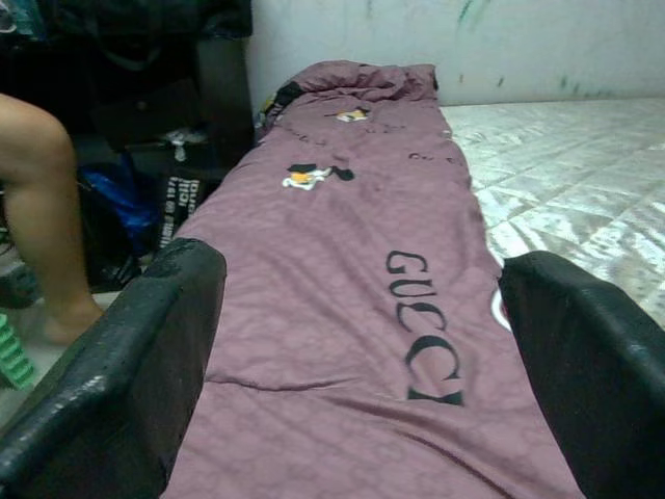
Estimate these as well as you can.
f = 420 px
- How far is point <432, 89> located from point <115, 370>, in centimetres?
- roughly 128.6 centimetres
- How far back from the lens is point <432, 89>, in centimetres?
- roughly 121.5 centimetres
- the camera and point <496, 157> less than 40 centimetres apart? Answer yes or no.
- no
